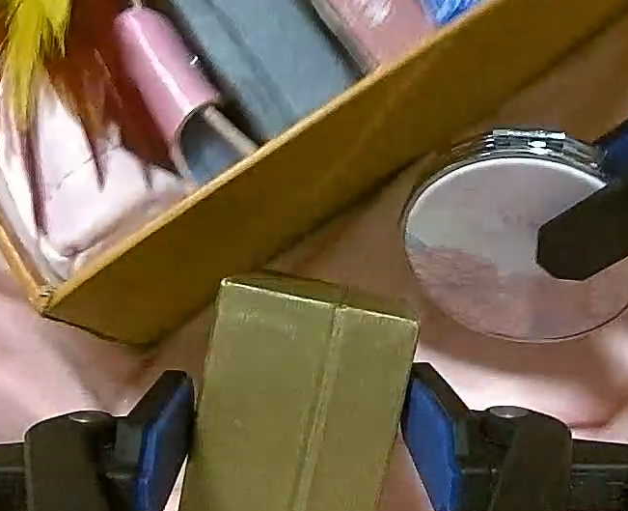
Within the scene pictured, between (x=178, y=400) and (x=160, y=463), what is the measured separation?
20 mm

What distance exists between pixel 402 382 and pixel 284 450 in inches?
1.01

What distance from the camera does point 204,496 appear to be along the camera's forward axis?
0.133 metres

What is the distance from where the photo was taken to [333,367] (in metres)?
0.133

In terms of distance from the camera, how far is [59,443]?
9.6cm

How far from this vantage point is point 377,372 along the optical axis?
0.132 meters

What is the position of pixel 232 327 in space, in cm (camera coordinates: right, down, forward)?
(-1.5, 1.4, 13.4)

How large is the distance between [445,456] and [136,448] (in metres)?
0.048

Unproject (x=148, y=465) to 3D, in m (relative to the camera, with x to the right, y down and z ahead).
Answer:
(-0.025, 0.032, 0.105)

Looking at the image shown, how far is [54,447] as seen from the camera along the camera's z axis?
9.4 cm

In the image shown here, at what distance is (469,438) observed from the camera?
10.9 cm

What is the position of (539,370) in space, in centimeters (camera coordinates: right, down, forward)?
(7.2, 3.7, 22.0)

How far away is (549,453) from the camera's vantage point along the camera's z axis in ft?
0.308

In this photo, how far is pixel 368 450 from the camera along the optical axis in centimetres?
13.2

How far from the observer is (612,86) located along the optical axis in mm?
241
